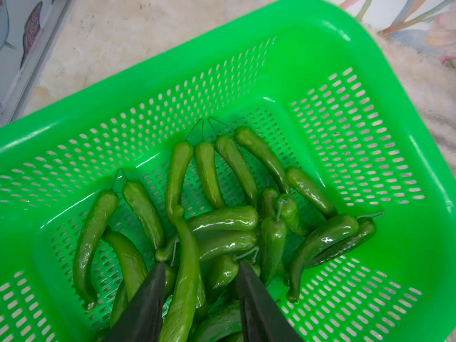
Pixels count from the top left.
Q1. Looking at the wrist camera feed, what's the up/down separation between the green perforated basket at (x=317, y=59) and the gripper's pointing line?
A1. up 9.1 cm

Q2. For the green perforated basket at (x=317, y=59), what's the left/right correction for the gripper?
A2. right 10.7 cm

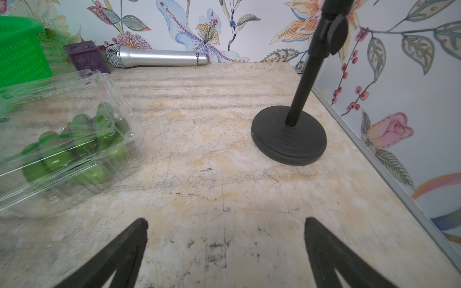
Q3. For the black stand at (x=289, y=134), what's the left/right correction for the gripper?
A3. right 9.5 cm

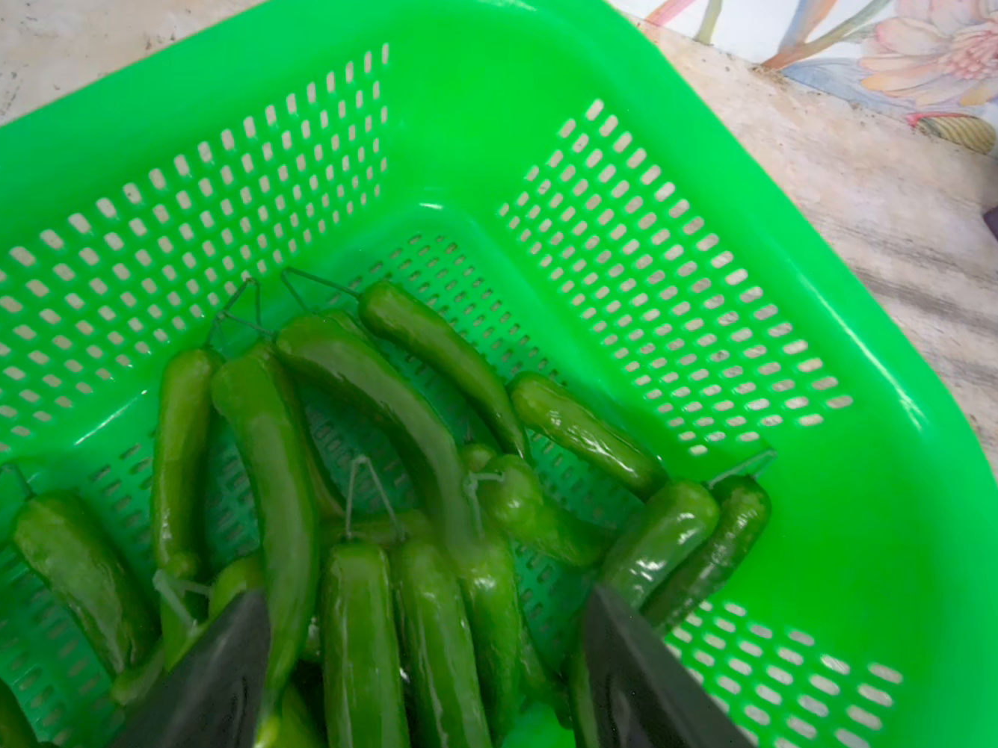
Q4. For the bright green perforated basket at (x=496, y=53), what's the left/right correction for the gripper?
A4. right 2.2 cm

